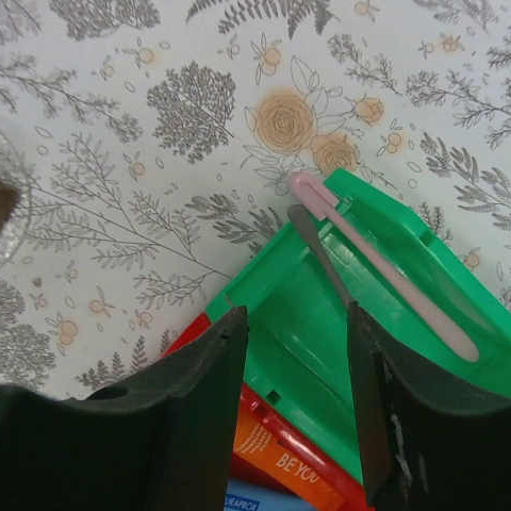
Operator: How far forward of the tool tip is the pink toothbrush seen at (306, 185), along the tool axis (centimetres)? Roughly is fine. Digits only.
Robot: 9
